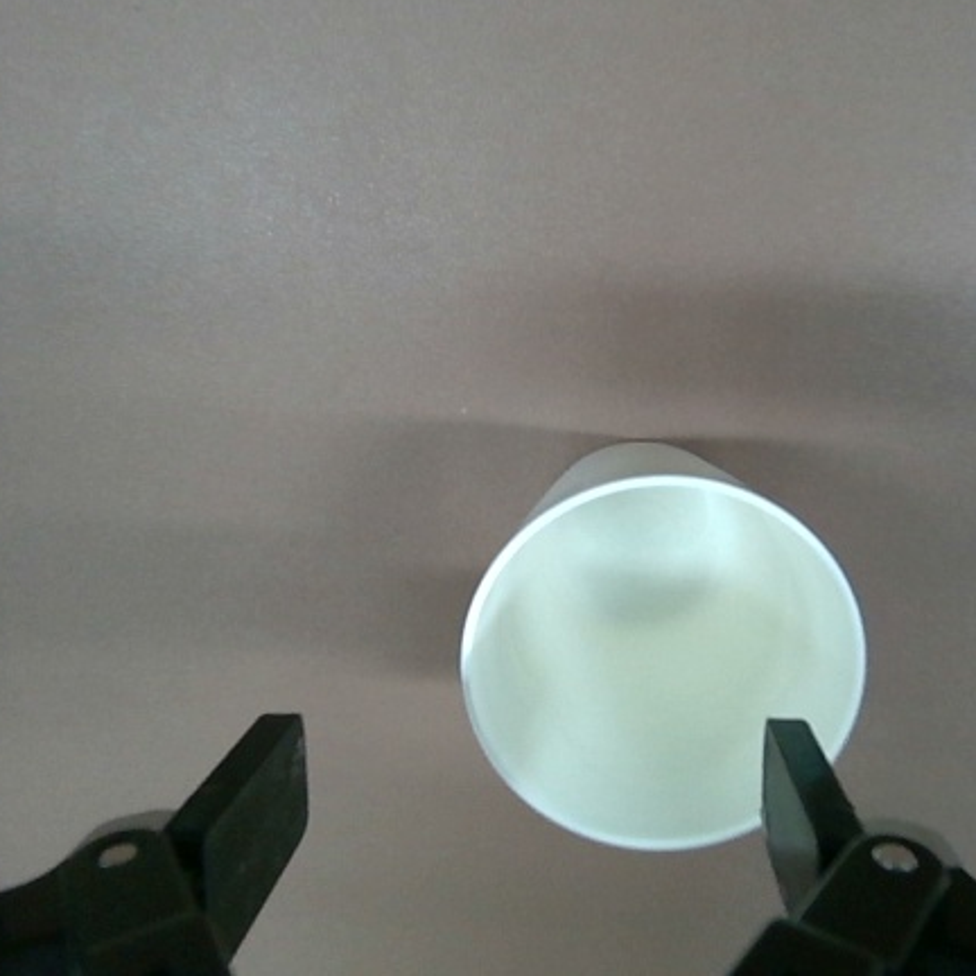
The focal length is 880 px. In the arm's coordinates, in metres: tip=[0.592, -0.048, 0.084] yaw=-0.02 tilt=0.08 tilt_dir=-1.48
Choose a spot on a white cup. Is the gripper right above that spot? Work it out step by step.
White cup: pixel (663, 613)
Spot straight below the gripper: (537, 732)
Offset right in the picture ≈ 0.032 m
Offset up in the picture ≈ 0.001 m
Picture right, in the arm's axes = (cos(yaw), sin(yaw)) = (cos(-0.02), sin(-0.02)) = (1.000, -0.020)
Picture up, in the arm's axes = (-sin(yaw), cos(yaw)) = (0.020, 1.000)
Move = offset right × picture right + offset up × picture up = 0.032 × (1.000, -0.020) + 0.001 × (0.020, 1.000) = (0.032, 0.000) m
Goal = tip + move = (0.592, -0.048) + (0.032, 0.000) = (0.624, -0.048) m
Length of the move = √(0.032² + 0.000²) = 0.032 m
Lined up (within 0.02 m)? 0.032 ≥ 0.02, so no
